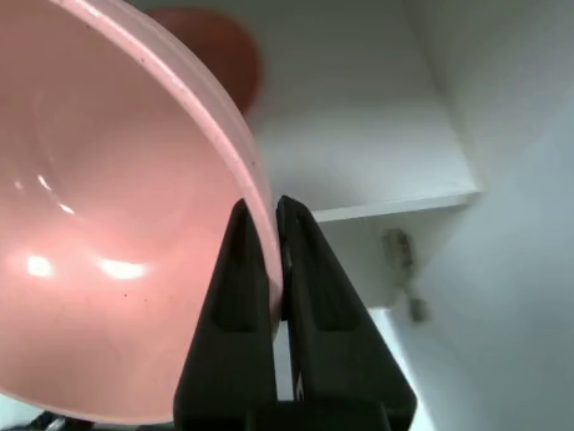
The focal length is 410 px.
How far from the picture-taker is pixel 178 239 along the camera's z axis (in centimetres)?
14.7

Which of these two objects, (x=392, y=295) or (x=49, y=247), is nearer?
(x=49, y=247)

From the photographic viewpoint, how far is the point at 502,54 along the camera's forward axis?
0.212m

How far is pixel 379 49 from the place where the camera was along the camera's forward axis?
300 mm

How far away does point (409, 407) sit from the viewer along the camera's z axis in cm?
6.5

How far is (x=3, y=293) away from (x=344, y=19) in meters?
0.295

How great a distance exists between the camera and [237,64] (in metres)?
0.290

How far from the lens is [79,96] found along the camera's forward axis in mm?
123

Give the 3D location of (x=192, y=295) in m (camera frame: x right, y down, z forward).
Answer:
(-0.035, 0.029, 0.144)

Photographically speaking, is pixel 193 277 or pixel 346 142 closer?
pixel 193 277

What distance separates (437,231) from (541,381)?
0.120 m

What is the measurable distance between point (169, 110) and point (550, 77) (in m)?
0.163

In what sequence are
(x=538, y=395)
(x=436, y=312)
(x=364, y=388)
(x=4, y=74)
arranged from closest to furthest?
(x=364, y=388), (x=4, y=74), (x=538, y=395), (x=436, y=312)

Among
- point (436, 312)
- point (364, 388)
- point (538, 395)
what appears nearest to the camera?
point (364, 388)

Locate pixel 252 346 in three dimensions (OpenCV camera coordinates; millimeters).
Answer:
(-7, 24, 73)

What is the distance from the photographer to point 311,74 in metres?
0.294

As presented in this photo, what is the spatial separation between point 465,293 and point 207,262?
0.229 meters

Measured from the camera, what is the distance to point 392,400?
6.6 centimetres

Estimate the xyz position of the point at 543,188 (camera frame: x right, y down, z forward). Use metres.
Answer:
(0.120, -0.013, 0.205)

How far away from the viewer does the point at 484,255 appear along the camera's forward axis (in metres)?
0.269

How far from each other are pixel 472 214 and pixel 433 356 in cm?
18.0

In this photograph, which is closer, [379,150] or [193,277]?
[193,277]

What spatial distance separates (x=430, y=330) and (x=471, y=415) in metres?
0.073
